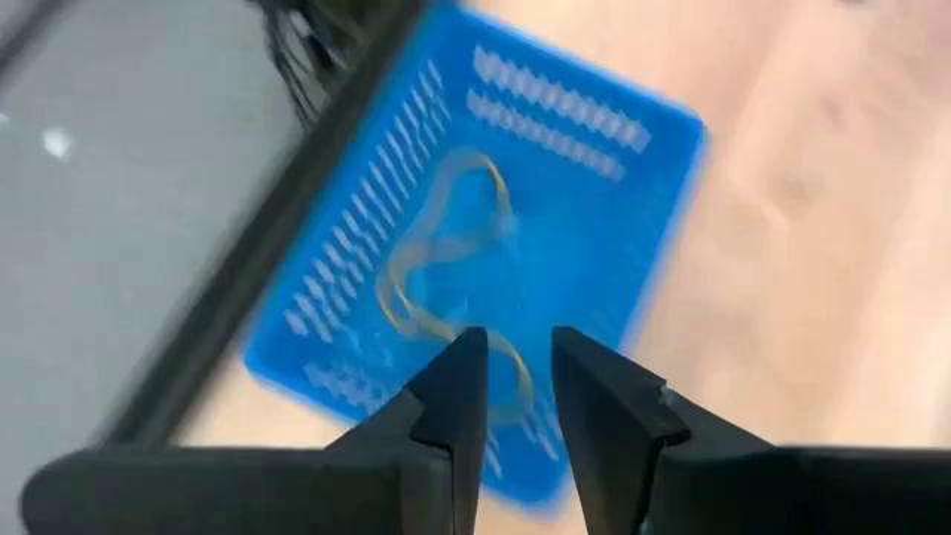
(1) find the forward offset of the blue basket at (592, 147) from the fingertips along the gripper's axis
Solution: That'd be 4.6 inches.
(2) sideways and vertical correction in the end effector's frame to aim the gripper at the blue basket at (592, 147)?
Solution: You'd move 1.5 inches right and 1.4 inches up.
